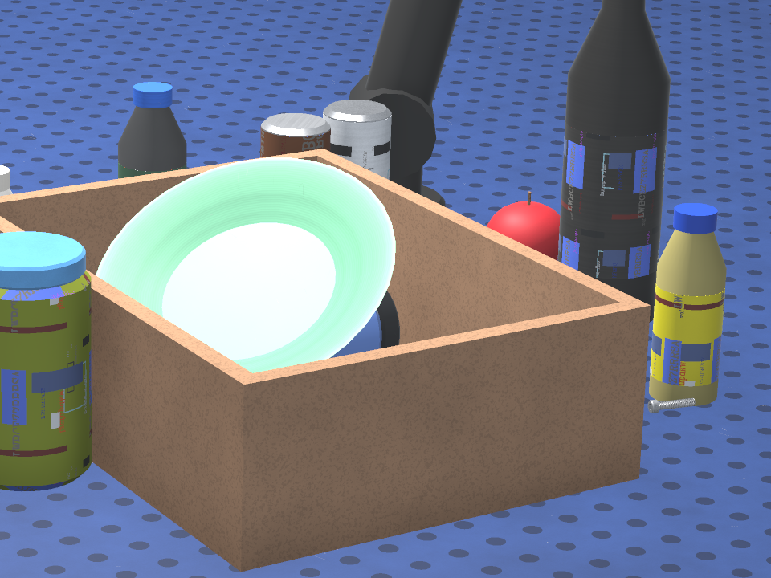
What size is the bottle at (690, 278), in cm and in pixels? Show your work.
Physical size: about 13.7 cm
Edges: (682, 398), (696, 203)
Size in pixels = sqrt((696 - 682)^2 + (398 - 203)^2) = 196 px
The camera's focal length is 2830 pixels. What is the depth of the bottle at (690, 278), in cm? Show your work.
Depth = focal length * physical size / size in pixels = 2830 * 13.7 / 196 = 197.8 cm
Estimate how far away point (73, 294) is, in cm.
176.4
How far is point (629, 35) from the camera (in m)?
2.06
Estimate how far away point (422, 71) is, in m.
2.25
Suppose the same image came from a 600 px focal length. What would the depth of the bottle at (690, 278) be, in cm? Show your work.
Depth = focal length * physical size / size in pixels = 600 * 13.7 / 196 = 41.9 cm
